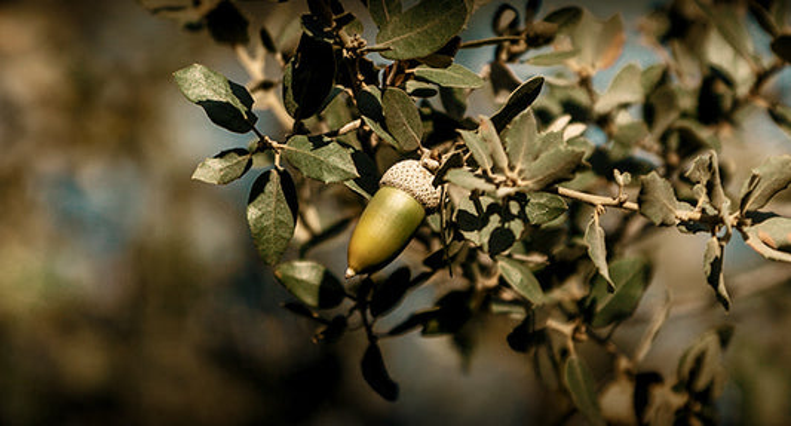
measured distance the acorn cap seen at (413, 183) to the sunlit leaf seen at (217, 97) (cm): 5
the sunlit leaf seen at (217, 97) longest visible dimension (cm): 2
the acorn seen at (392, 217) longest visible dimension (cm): 3
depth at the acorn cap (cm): 18
